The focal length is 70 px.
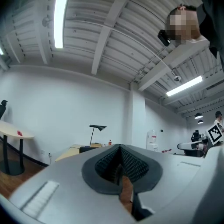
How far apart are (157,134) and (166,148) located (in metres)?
1.168

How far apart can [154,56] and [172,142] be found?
415.5 cm

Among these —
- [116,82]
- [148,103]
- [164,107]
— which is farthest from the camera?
[164,107]

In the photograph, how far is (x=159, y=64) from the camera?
1.302 metres

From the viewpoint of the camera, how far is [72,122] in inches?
57.75

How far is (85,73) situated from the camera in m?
1.776

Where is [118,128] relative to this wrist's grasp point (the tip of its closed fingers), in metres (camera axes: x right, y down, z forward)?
(0.143, 0.425, 1.705)

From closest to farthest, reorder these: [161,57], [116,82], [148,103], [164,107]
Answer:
[161,57], [116,82], [148,103], [164,107]

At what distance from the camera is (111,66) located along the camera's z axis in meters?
1.827

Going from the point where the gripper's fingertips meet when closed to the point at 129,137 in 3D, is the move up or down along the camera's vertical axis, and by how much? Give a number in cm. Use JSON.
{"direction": "down", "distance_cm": 65.1}

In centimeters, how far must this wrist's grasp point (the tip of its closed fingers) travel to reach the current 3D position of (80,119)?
164.9

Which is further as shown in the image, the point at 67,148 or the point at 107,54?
the point at 107,54

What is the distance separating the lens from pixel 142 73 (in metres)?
1.837

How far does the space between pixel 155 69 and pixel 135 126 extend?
1.757 metres

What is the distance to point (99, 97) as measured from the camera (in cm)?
185.8

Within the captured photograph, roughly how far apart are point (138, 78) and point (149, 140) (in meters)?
2.213

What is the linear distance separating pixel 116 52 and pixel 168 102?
3268 millimetres

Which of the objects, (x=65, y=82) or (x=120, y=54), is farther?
(x=65, y=82)

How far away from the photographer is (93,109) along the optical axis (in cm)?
171.2

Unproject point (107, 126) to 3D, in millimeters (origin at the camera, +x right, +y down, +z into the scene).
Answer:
(-114, 381, 1741)

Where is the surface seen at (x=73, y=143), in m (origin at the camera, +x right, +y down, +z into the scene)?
(-0.914, 0.745, 1.352)

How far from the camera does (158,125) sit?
7.955 feet

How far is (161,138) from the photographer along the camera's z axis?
2318mm

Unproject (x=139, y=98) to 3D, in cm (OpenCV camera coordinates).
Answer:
(94.5, -47.6, 209.3)

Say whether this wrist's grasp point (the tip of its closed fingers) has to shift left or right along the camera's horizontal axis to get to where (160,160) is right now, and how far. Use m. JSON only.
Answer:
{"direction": "right", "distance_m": 0.033}

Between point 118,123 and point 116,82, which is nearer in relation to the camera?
point 118,123

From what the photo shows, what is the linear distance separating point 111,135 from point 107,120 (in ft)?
1.342
